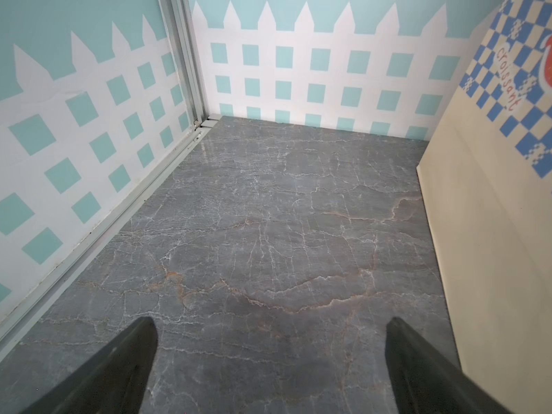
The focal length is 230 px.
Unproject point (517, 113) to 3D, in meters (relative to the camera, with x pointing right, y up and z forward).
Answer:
(0.173, 0.063, 0.170)

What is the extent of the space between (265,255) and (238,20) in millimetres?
356

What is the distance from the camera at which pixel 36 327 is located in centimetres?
18.4

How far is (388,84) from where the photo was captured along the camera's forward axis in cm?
37.1

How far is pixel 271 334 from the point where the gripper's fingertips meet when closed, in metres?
0.099

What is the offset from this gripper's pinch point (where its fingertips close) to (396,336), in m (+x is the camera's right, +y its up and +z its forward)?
(0.049, 0.003, -0.006)

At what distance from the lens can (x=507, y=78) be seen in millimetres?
185

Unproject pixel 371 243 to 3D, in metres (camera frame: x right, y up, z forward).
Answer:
(0.097, -0.034, 0.243)

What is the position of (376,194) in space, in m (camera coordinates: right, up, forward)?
(0.124, 0.015, 0.292)

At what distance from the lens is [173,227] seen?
0.834 ft

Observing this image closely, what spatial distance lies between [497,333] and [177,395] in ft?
0.692

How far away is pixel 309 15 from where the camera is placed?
1.112 feet

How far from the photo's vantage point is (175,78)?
0.411 meters

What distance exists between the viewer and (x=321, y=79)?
0.391 m

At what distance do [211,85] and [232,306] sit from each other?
0.402 meters

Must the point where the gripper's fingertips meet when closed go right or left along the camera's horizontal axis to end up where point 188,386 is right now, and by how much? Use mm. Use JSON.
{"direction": "left", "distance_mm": 57}

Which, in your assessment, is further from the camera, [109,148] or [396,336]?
[109,148]

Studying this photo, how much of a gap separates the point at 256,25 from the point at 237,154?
0.656 feet

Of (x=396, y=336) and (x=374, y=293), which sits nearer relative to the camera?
(x=396, y=336)

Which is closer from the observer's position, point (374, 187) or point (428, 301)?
point (428, 301)

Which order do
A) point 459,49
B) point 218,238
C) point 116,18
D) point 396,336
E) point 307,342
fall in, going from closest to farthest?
point 396,336 → point 307,342 → point 218,238 → point 116,18 → point 459,49

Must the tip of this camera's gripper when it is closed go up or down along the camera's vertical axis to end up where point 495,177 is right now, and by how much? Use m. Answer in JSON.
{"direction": "up", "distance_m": 0.069}

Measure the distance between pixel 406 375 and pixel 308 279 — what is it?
0.133 metres

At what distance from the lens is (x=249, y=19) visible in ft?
1.182

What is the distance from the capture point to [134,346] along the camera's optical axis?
0.269 ft

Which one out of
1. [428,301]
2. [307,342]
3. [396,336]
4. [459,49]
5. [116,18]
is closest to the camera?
[396,336]

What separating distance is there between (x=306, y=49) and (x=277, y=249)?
312 millimetres
